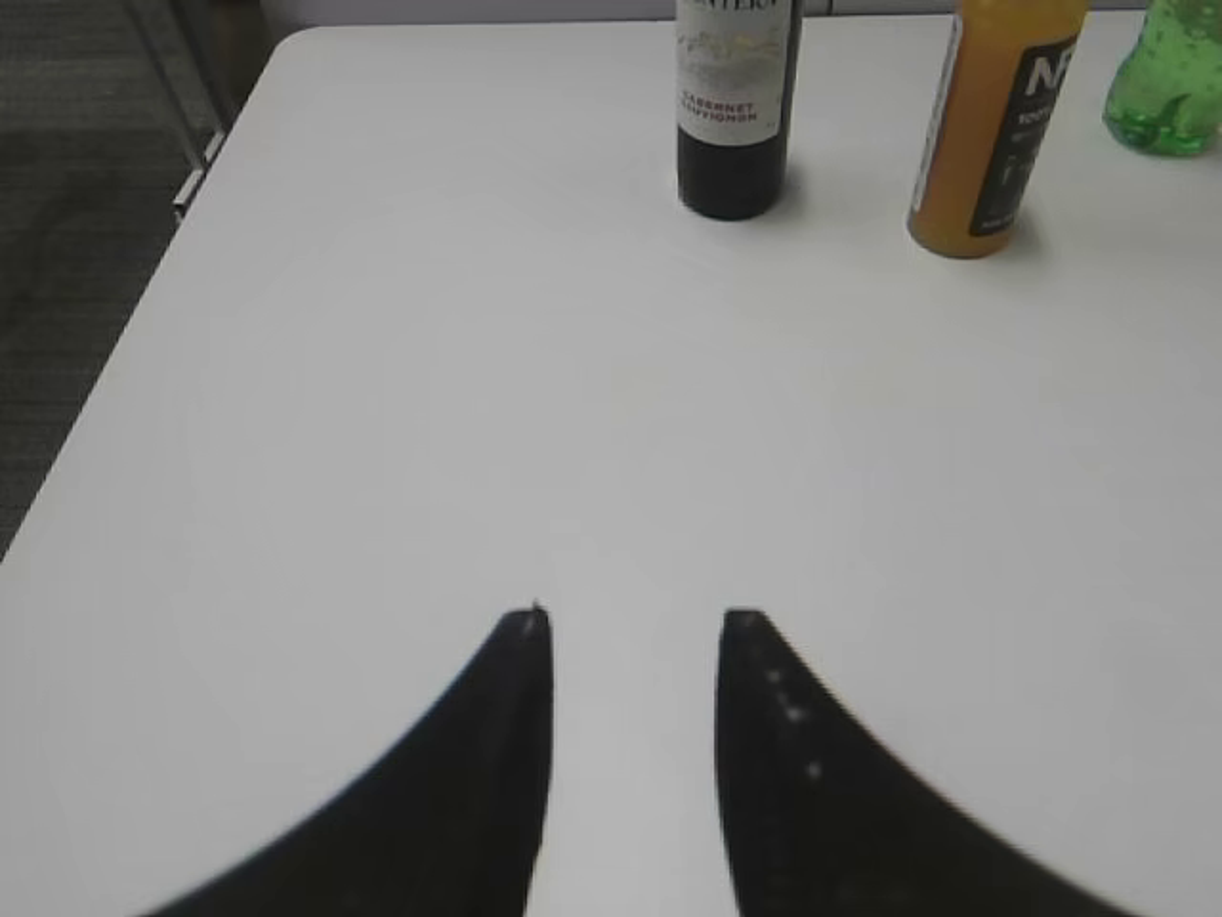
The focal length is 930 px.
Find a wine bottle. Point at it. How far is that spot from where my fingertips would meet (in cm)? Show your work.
Where the fingertips would meet: pixel (633, 685), depth ~ 12.0 cm
Wine bottle: pixel (736, 106), depth ~ 48.3 cm
Ahead = object depth - fingertip depth = 48.3 - 12.0 = 36.3 cm
Right of the fingertips ~ 5.9 cm
Down from the fingertips ~ -20.0 cm
Distance = sqrt(ahead**2 + right**2 + down**2) = sqrt(36.3**2 + 5.9**2 + (-20.0)**2) = 41.9 cm
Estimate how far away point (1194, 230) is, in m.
0.496
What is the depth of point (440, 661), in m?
0.374
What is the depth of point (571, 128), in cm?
60.7
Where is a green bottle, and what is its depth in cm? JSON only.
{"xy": [1165, 75], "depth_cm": 51.5}
